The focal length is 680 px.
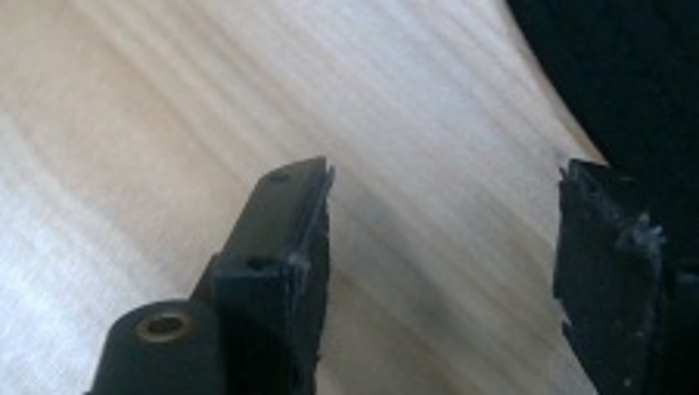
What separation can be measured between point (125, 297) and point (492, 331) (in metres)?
0.062

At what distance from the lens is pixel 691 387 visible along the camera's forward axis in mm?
73

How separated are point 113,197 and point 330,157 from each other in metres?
0.039

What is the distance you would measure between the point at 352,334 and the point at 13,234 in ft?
0.200

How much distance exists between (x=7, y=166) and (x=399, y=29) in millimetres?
75

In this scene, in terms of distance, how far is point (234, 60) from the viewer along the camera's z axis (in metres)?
0.127

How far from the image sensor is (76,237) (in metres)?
0.119

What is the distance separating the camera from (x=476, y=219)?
11.9cm

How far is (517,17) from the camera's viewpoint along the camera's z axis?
0.417 ft

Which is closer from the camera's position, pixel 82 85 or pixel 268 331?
pixel 268 331

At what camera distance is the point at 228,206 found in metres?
0.120

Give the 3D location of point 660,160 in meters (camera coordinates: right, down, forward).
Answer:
(0.055, -0.007, 0.117)

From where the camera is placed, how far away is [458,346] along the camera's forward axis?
11.4cm

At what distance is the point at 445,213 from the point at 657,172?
3.8 centimetres

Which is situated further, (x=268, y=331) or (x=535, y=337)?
(x=535, y=337)

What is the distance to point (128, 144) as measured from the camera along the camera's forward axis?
4.85 inches

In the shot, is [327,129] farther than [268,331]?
Yes

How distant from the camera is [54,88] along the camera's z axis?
0.126 metres

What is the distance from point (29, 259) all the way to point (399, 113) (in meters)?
0.069

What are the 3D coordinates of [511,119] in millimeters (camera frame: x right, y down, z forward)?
(30, -14, 124)

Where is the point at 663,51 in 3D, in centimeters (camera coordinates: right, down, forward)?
(5.7, -2.7, 11.9)
